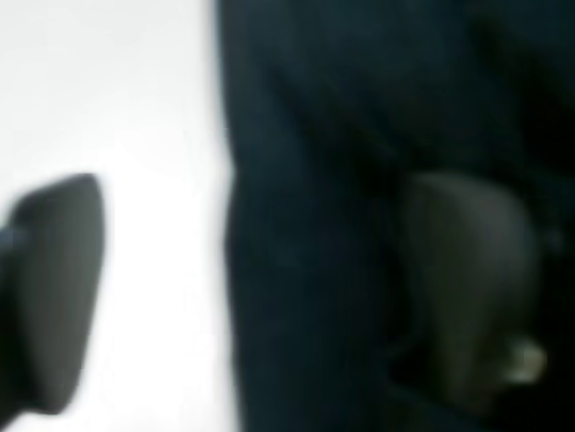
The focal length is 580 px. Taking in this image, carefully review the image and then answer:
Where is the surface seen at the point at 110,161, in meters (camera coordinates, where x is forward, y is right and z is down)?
(0.140, -0.043, -0.013)

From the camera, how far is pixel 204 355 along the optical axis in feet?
0.460

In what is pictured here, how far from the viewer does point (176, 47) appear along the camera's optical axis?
13.4 cm

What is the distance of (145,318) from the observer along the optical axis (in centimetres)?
14.3

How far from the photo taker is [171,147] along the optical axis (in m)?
0.136

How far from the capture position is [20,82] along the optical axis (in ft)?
0.471

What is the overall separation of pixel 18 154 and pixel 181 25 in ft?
0.177

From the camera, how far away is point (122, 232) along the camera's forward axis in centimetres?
14.1

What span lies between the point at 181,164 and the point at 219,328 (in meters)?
0.040

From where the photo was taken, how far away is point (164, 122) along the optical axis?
0.136m

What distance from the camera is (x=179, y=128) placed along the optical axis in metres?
0.135

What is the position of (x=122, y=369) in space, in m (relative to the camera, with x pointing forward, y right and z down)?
(0.146, -0.043, 0.040)

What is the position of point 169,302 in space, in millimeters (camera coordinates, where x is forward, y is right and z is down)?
(141, -29, 21)

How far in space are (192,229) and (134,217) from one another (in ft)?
0.050

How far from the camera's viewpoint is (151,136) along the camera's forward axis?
0.137m
